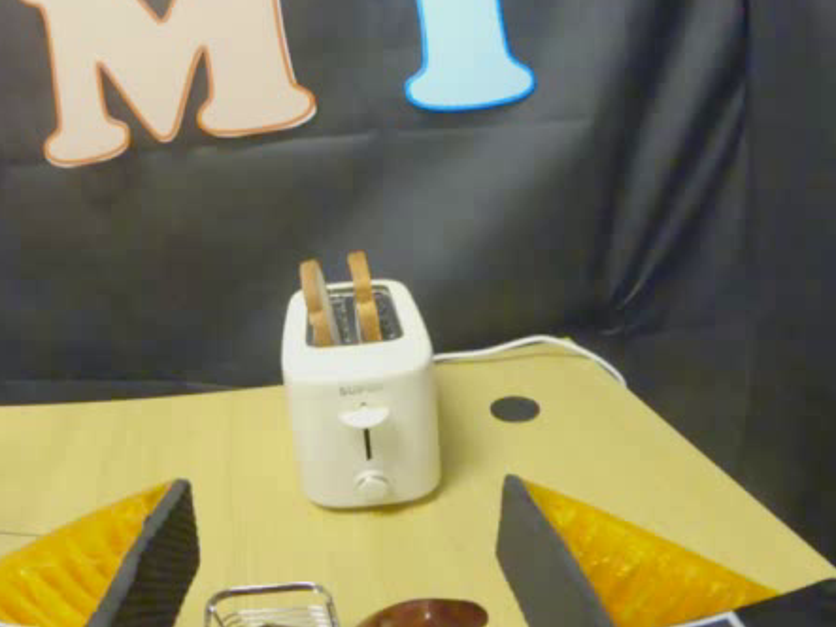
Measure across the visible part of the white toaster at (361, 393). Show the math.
Actual size: about 11.5 cm
Edges: (288, 402), (434, 386)
Size in the image = sqrt((434 - 288)^2 + (402 - 386)^2) = 147 px
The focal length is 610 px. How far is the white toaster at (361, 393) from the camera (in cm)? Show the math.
Distance = focal length * actual size / size in the image = 610 * 11.5 / 147 = 47.7 cm
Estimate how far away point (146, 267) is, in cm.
77.7
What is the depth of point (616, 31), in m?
0.688
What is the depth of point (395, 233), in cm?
76.0
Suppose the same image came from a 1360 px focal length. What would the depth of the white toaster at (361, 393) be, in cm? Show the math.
Distance = focal length * actual size / size in the image = 1360 * 11.5 / 147 = 106.4 cm
